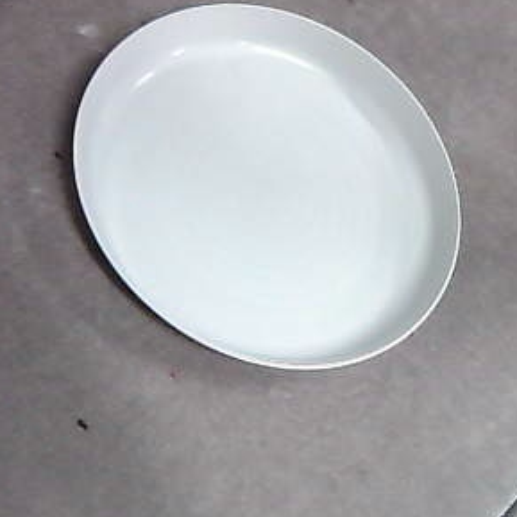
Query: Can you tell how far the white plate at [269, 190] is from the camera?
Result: 392 millimetres
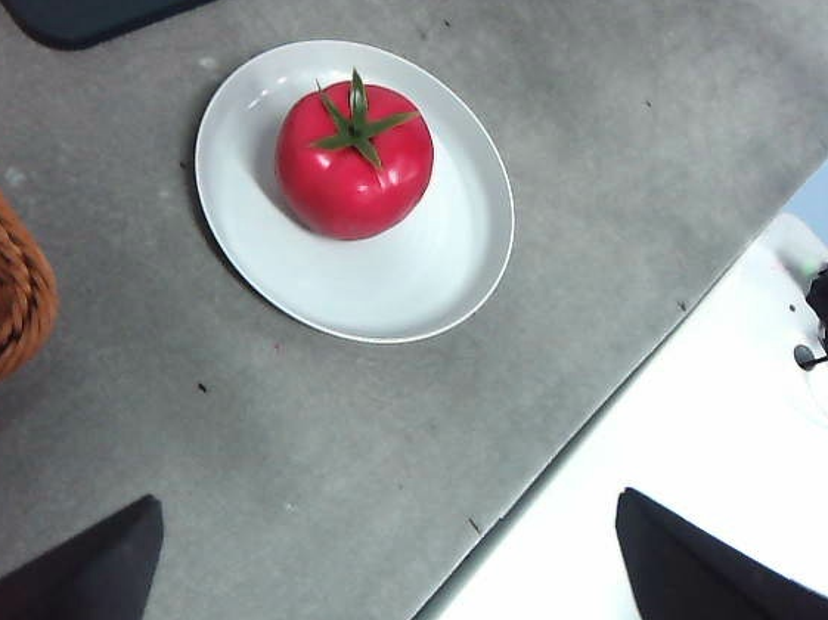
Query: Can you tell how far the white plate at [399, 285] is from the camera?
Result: 386 millimetres
